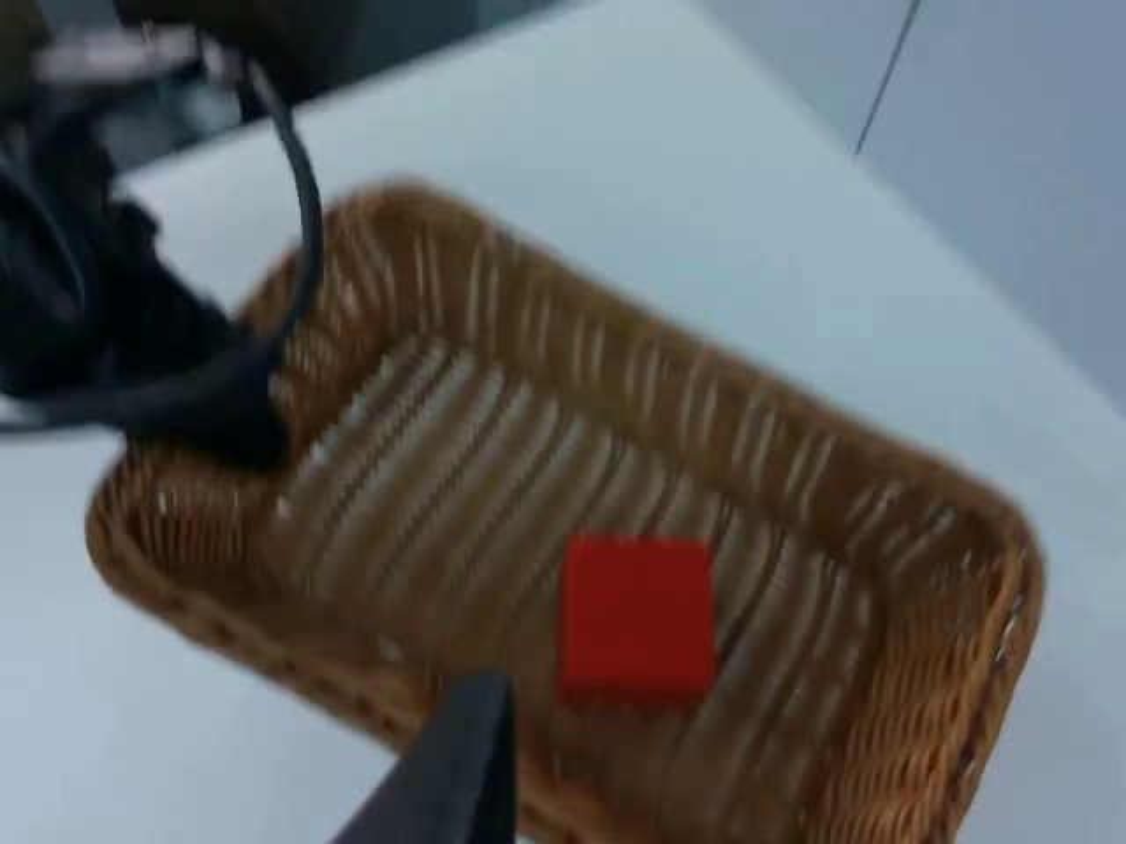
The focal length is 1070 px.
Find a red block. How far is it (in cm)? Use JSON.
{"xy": [636, 596], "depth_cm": 47.2}
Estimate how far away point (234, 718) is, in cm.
49.8
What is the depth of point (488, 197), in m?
0.656
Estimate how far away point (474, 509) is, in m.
0.548
